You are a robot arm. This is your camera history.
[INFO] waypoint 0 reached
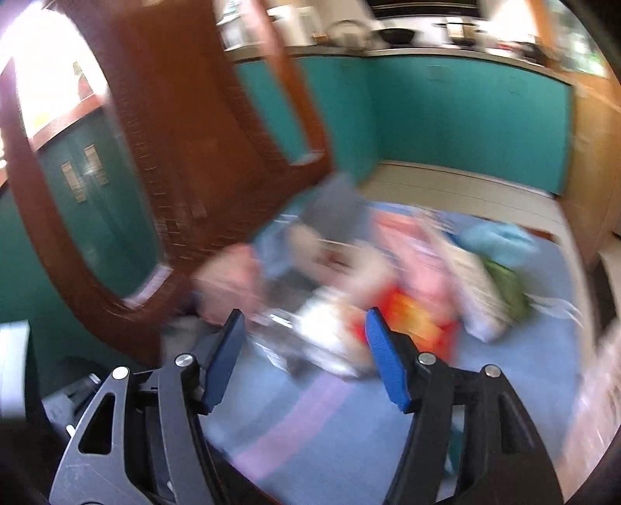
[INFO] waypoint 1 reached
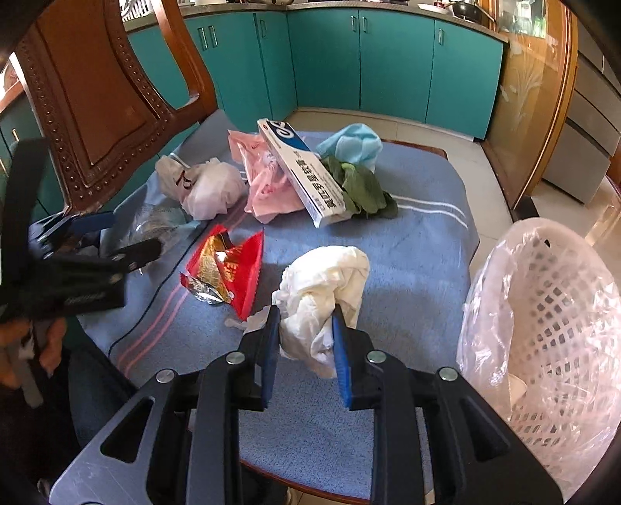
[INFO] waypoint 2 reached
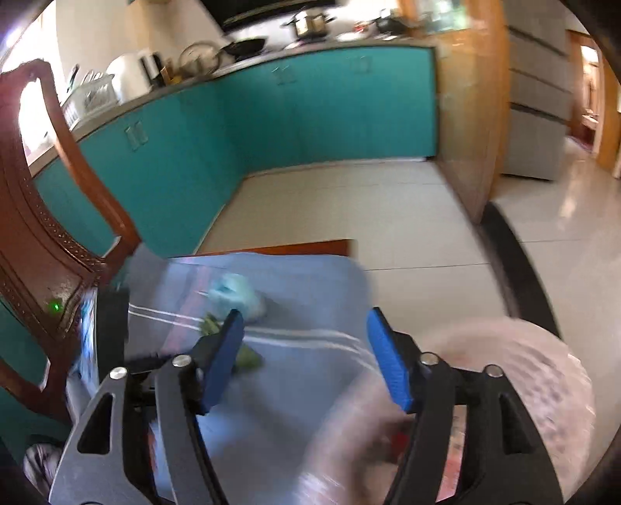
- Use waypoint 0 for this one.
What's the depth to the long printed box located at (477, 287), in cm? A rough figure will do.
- approximately 16 centimeters
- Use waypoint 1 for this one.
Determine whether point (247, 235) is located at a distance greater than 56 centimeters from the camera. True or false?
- false
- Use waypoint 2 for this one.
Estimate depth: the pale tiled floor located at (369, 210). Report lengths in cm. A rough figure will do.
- approximately 108 centimeters
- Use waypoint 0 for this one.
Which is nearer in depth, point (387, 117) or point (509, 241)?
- point (509, 241)
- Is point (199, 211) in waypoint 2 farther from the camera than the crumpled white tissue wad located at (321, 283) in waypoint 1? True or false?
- true
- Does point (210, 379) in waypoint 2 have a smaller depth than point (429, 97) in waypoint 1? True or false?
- true
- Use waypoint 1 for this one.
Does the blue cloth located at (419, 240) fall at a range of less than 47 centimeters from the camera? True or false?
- true
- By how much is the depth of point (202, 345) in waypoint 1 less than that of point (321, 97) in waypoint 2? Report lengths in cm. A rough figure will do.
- 97 centimeters
